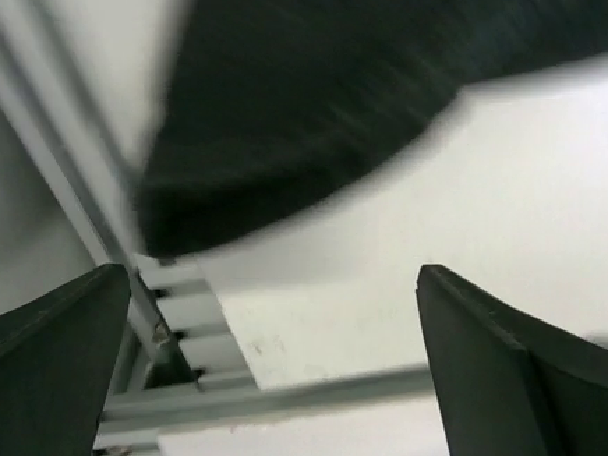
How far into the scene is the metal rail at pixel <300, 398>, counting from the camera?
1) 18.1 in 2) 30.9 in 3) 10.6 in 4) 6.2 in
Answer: 3) 10.6 in
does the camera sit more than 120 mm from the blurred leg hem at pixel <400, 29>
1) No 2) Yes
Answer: 2) Yes
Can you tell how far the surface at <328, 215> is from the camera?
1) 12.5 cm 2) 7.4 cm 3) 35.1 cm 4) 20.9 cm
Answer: 4) 20.9 cm
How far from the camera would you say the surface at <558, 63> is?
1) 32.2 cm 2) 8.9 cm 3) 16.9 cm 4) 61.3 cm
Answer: 3) 16.9 cm
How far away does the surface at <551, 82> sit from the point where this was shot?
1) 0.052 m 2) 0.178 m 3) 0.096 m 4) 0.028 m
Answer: 2) 0.178 m
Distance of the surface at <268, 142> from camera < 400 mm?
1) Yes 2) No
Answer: 1) Yes
